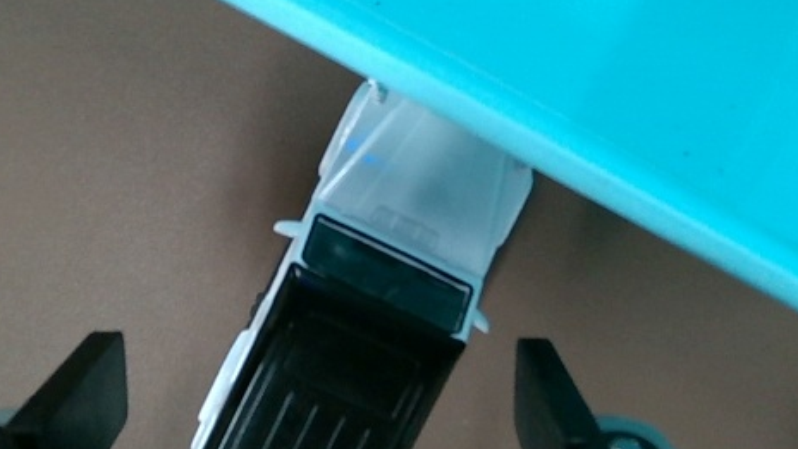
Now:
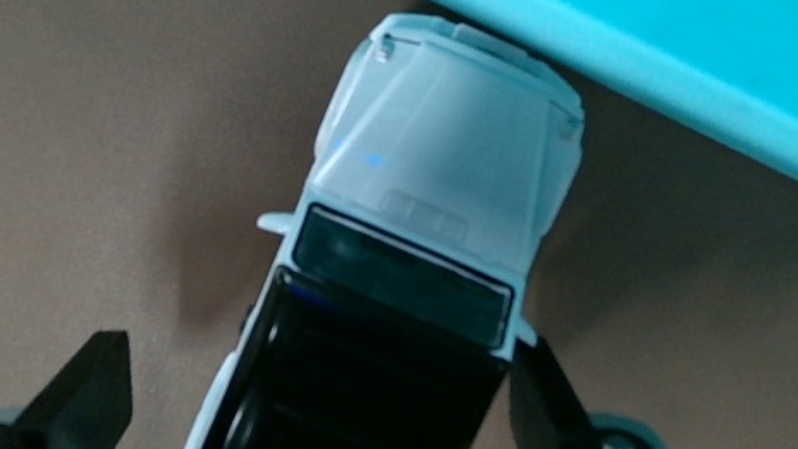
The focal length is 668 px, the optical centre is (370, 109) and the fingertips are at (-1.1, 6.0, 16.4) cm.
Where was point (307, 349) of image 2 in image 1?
[311, 327]
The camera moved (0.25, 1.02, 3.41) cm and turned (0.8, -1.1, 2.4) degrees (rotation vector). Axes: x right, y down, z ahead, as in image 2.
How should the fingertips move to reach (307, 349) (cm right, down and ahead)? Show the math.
Same point in image 1: (311, 327)
Lens distortion: small
Corrected for the turn = (311, 327) rotated by (-0.8, 1.1, -2.4) degrees = (333, 339)
Shift in x = 333 − 307 = 26 px
Pixels from centre = 333 − 370 = -37 px
Depth = (focal length × move right − pixels from centre × move ahead) / shift = (668 × 0.25 − (-37) × 3.41) / 26 = (167 − (-126.17)) / 26 = 293.17 / 26 = 11.3 cm
Right of the camera = (x − centre x) × depth / focal length = (307 − 370) × 11.3 / 668 = -1.1 cm
Down from the camera = (y − centre y) × depth / focal length = (349 − 109) × 11.3 / 668 = 4.1 cm
From the fingertips = (right, down, depth) − fingertips = (-1.1, 4.1, 11.3) − (-1.1, 6.0, 16.4) = (0.0, -1.9, -5.1) cm
Would the fingertips close on that exact spot? no
